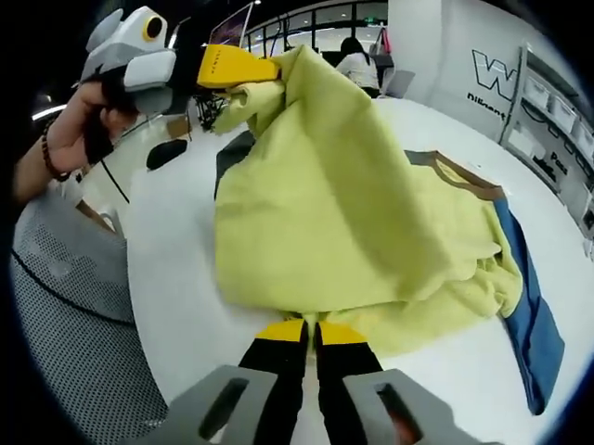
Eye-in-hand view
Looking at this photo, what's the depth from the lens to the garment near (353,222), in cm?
roughly 12.2 cm
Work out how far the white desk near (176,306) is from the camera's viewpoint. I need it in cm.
roughly 12.1 cm
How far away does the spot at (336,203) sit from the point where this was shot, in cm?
roughly 12.2 cm
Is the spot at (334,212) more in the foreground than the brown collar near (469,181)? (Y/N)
Y
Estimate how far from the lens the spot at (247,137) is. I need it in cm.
roughly 27.6 cm
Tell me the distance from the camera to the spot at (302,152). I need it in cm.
roughly 11.7 cm
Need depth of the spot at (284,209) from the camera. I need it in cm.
roughly 12.3 cm
